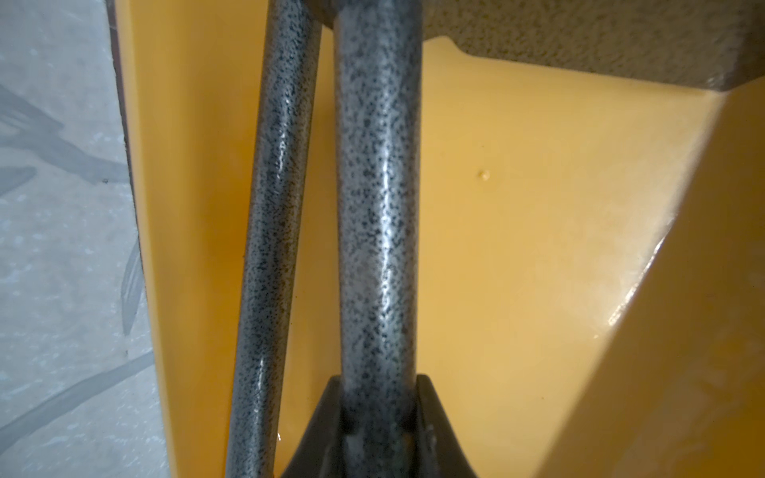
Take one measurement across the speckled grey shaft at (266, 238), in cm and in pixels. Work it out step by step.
Actual size ≈ 2.0 cm
Edge pixels: (247, 237), (297, 242)
Size in the image = √((297 − 247)² + (242 − 237)²) = 50 px
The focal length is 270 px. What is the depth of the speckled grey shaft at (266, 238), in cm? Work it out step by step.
Depth = focal length × actual size / size in the image = 270 × 2.0 / 50 = 10.8 cm
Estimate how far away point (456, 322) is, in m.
0.141
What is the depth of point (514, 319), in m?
0.130
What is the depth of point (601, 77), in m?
0.099
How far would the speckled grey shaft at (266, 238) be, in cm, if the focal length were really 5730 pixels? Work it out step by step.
Depth = focal length × actual size / size in the image = 5730 × 2.0 / 50 = 229.2 cm
